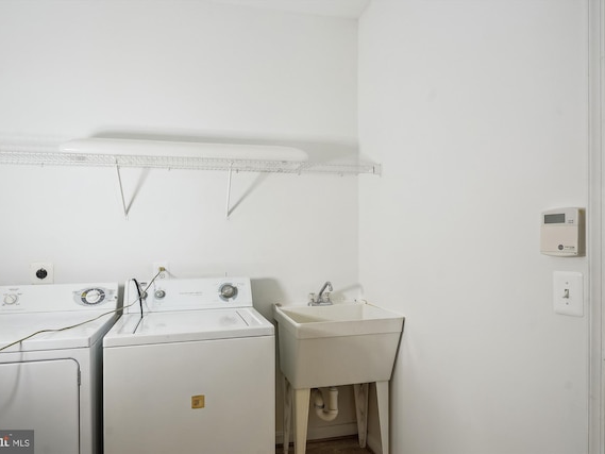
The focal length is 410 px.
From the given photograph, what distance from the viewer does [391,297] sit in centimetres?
225

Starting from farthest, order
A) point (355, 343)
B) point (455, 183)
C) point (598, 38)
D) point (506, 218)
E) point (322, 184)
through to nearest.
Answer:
point (322, 184)
point (355, 343)
point (455, 183)
point (506, 218)
point (598, 38)

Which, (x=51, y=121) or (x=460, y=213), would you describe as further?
(x=51, y=121)

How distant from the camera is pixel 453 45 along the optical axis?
172 cm

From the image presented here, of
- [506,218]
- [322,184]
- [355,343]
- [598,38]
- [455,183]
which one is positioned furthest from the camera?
[322,184]

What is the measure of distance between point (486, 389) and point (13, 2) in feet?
9.70

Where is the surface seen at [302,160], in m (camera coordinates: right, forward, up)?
(0.00, 2.33, 0.38)

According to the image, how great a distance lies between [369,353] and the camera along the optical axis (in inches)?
83.5

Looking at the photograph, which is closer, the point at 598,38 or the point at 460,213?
the point at 598,38

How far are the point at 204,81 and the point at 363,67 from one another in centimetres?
100

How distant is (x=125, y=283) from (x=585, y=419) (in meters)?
2.14

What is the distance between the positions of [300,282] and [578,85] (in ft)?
5.90

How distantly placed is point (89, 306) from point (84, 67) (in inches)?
52.2

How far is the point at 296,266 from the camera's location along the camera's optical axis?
2582 millimetres

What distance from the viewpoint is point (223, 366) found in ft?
5.79

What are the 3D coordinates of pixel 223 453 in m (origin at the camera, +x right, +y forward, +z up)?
(-0.34, 1.77, -0.98)

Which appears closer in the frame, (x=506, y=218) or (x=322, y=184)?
(x=506, y=218)

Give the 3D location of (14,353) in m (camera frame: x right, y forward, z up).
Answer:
(-1.11, 1.58, -0.49)

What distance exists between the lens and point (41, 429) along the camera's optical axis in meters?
1.59

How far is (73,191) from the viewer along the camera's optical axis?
7.44ft

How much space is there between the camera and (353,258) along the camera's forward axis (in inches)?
106

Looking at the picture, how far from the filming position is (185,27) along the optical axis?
2425mm

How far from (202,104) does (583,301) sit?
2.12 meters
